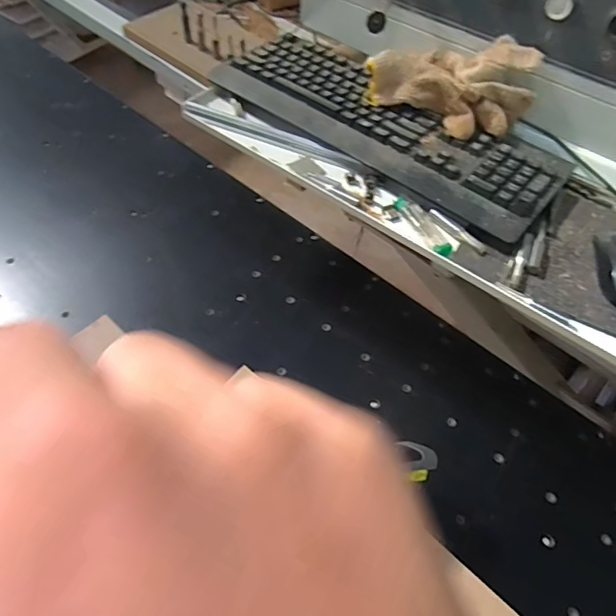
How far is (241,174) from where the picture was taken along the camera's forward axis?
2.28 m

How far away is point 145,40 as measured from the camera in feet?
2.67

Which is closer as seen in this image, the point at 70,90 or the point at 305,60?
the point at 305,60

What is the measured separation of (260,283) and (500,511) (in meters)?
0.44

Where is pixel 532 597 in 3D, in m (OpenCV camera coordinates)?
(0.245, 0.316, 0.526)

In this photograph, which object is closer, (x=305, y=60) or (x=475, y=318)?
(x=305, y=60)

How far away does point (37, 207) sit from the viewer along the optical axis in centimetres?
81.1

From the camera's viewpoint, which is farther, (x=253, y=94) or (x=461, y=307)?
(x=461, y=307)

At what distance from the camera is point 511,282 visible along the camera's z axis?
18.58 inches

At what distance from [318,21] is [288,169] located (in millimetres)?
273

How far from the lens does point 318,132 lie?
1.915 ft

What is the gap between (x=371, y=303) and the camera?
72.7 centimetres

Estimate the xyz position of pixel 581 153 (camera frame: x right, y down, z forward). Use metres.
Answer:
(0.318, -0.180, 0.560)

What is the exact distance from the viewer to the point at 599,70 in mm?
519

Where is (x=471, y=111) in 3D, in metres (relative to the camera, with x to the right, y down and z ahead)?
(0.192, -0.230, 0.563)

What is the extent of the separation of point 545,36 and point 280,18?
0.54m

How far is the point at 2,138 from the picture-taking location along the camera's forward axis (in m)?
0.88

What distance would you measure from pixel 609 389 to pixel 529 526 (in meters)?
0.98

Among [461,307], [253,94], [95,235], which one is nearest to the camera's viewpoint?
[253,94]

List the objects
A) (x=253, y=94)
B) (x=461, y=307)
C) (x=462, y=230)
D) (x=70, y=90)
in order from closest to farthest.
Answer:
1. (x=462, y=230)
2. (x=253, y=94)
3. (x=70, y=90)
4. (x=461, y=307)

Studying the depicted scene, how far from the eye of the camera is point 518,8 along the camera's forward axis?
0.53 metres

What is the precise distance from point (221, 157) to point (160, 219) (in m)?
1.57

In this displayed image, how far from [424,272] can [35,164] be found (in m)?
0.82
